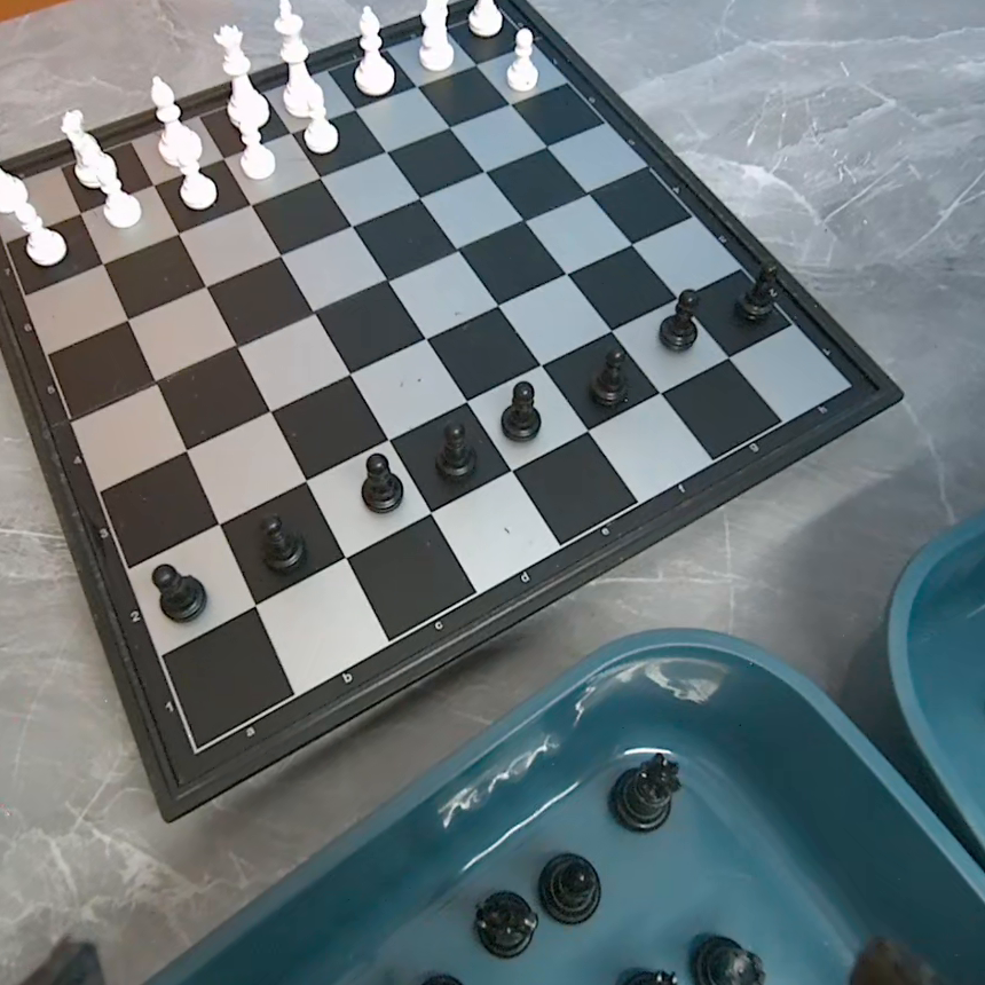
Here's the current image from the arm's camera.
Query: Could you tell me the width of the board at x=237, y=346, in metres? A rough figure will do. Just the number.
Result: 0.31
